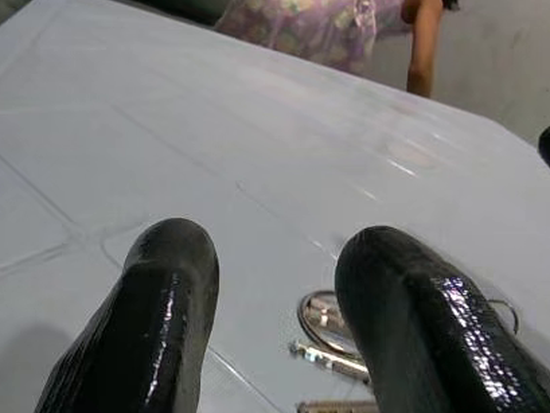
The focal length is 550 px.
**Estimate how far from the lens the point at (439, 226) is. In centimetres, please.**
37.9cm.

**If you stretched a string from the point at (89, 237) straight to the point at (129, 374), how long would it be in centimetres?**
16.3cm.

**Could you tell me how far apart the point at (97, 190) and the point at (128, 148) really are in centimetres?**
6.5cm.

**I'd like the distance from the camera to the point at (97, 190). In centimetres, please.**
25.0cm.

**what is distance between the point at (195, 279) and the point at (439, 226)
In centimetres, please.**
32.4cm.

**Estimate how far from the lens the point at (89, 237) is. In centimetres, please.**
21.2cm.

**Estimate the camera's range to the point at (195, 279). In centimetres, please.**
7.9cm.

